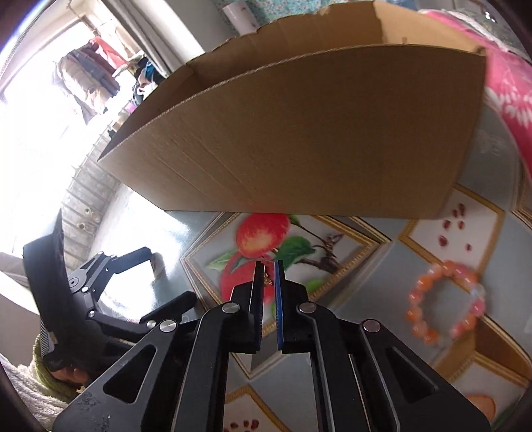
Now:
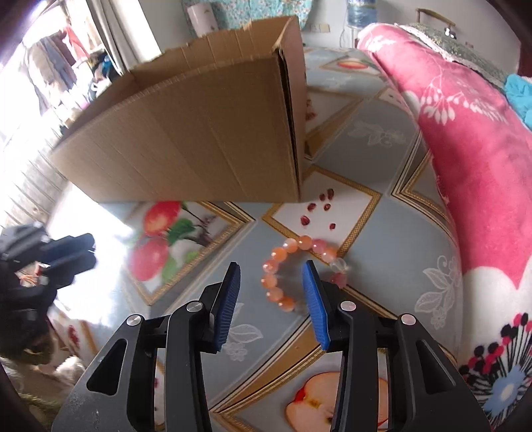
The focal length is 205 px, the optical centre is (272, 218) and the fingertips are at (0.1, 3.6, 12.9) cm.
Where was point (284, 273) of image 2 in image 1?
[428, 303]
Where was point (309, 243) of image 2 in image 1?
[452, 269]
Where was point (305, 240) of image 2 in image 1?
[449, 266]
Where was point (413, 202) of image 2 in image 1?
[527, 220]
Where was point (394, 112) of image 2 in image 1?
[490, 115]
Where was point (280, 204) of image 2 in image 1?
[415, 221]
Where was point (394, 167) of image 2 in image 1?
[508, 180]
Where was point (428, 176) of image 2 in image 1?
[530, 192]
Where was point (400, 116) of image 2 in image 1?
[495, 119]
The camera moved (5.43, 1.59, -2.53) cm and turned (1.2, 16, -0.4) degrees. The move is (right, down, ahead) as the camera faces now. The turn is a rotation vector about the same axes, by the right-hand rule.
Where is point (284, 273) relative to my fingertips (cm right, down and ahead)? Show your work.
In image 1: (428, 303)
Lens distortion: too large to triangulate
Depth ≈ 13.0 cm
Right of the camera = (x − centre x) × depth / focal length = (284 − 272) × 13.0 / 205 = 0.8 cm
Down from the camera = (y − centre y) × depth / focal length = (273 − 218) × 13.0 / 205 = 3.5 cm
From the fingertips = (right, down, depth) − fingertips = (0.8, 3.5, 13.0) − (0.1, 3.6, 12.9) = (0.7, -0.1, 0.1) cm
Between the fingers? yes
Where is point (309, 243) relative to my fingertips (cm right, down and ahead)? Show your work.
In image 1: (452, 269)
Lens distortion: too large to triangulate
Depth ≈ 13.1 cm
Right of the camera = (x − centre x) × depth / focal length = (309 − 272) × 13.1 / 205 = 2.4 cm
Down from the camera = (y − centre y) × depth / focal length = (243 − 218) × 13.1 / 205 = 1.6 cm
From the fingertips = (right, down, depth) − fingertips = (2.4, 1.6, 13.1) − (0.1, 3.6, 12.9) = (2.3, -2.0, 0.2) cm
Between the fingers? no
